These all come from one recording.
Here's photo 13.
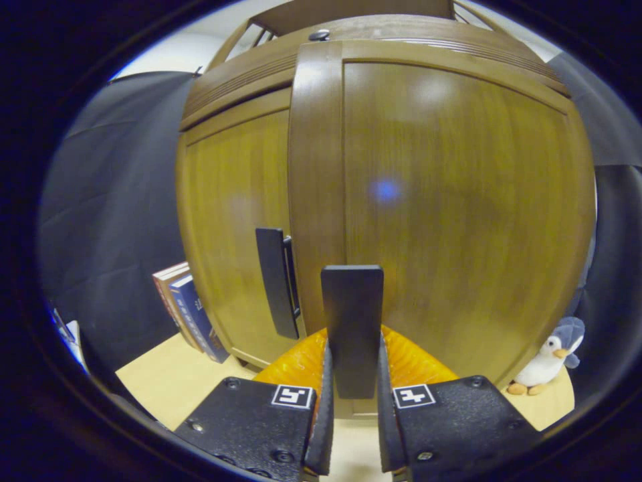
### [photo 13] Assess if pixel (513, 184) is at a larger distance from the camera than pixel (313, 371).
Yes

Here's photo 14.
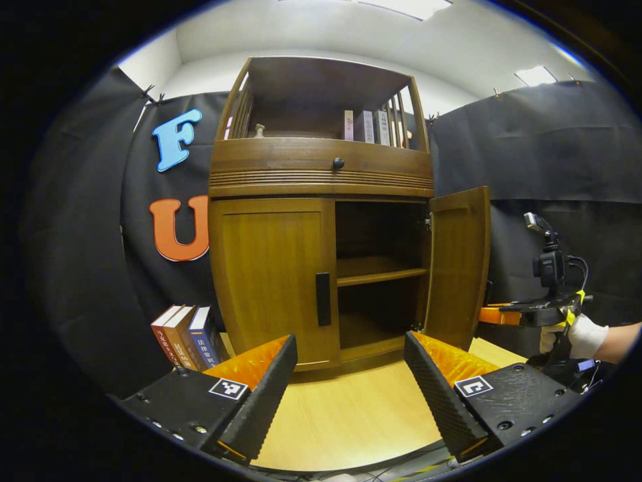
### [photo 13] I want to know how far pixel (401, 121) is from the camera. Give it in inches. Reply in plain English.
Pixel (401, 121) appears at a camera distance of 5.1 in.

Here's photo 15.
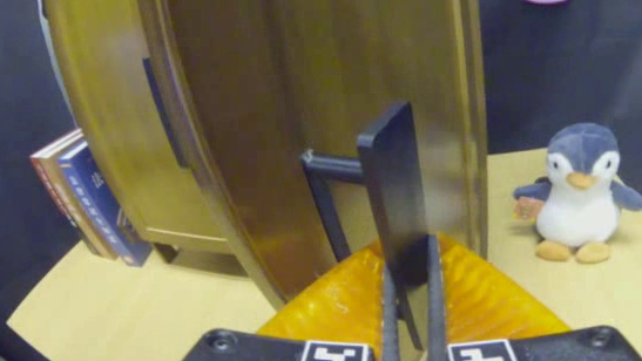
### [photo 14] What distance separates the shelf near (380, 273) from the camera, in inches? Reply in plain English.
The camera sees the shelf near (380, 273) at a depth of 21.9 in.

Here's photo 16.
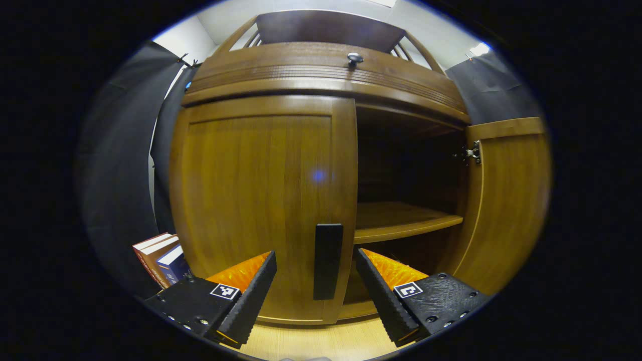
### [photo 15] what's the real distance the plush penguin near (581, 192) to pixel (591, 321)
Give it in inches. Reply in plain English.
A string stretched from the plush penguin near (581, 192) to pixel (591, 321) would measure 7.9 in.

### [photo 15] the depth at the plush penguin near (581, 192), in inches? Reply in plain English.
The plush penguin near (581, 192) appears at a camera distance of 15.8 in.

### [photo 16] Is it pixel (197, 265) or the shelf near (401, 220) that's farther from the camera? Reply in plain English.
Ranking pixel (197, 265) and the shelf near (401, 220) by depth, the farther comes out as the shelf near (401, 220).

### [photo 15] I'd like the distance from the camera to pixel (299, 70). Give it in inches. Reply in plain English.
The distance between the lens and pixel (299, 70) is 5.4 in.

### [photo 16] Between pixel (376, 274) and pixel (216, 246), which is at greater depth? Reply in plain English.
Of pixel (376, 274) and pixel (216, 246), the one farther from the camera is pixel (216, 246).

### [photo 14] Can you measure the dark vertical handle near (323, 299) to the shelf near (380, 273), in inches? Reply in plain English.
Measured point to point, the dark vertical handle near (323, 299) and the shelf near (380, 273) are 7.5 in apart.

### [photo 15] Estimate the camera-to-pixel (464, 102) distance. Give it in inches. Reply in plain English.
Pixel (464, 102) appears at a camera distance of 12.5 in.

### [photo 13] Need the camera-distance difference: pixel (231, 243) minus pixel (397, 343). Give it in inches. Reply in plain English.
The extra depth of pixel (231, 243) over pixel (397, 343) is 6.6 in.

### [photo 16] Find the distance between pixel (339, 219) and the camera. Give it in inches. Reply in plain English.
The distance between the lens and pixel (339, 219) is 7.9 in.

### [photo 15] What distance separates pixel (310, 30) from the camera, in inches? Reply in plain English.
The range from the camera to pixel (310, 30) is 5.4 in.

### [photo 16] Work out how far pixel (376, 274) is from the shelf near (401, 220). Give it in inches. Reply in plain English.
Straight-line distance, pixel (376, 274) to the shelf near (401, 220): 8.4 in.

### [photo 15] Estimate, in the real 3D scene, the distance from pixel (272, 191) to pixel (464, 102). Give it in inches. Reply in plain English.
The estimated distance from pixel (464, 102) to pixel (272, 191) is 9.7 in.

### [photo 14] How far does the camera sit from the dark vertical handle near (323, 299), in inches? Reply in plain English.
Relative to the camera, the dark vertical handle near (323, 299) sits at a depth of 18.1 in.

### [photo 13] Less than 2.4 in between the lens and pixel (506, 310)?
No

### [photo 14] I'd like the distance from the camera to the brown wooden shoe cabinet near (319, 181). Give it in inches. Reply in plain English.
Looking through the camera, the brown wooden shoe cabinet near (319, 181) is about 18.1 in away.

